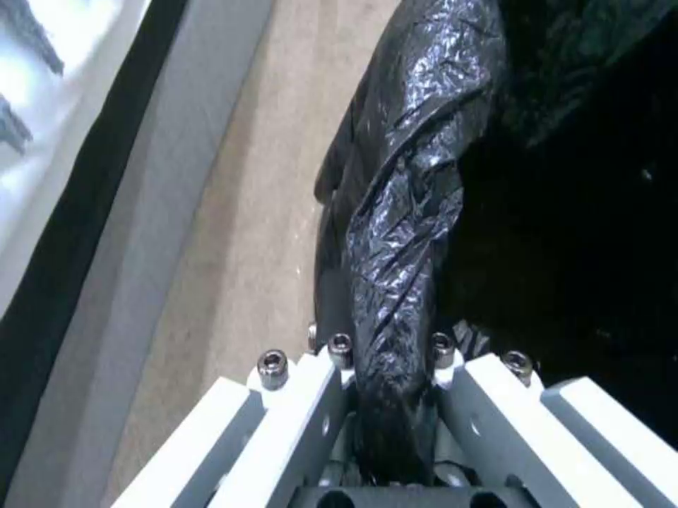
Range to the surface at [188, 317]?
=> about 54.7cm
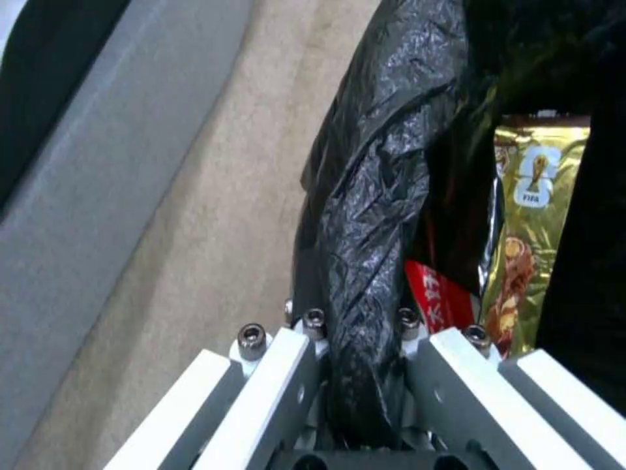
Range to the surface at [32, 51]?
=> about 25.5cm
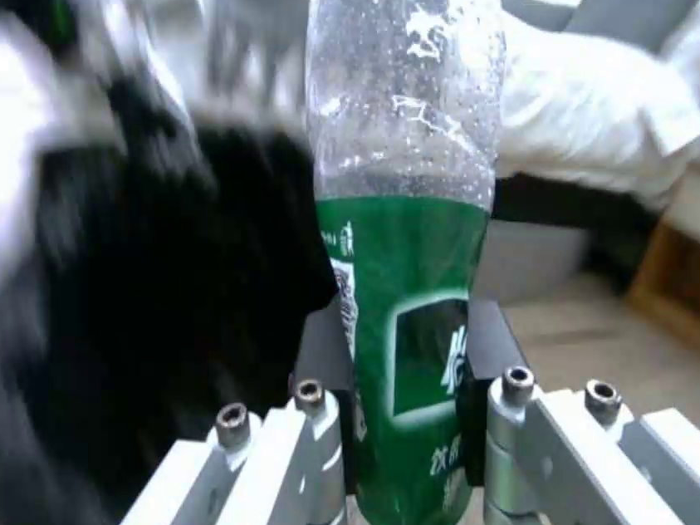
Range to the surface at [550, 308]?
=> about 124.7cm
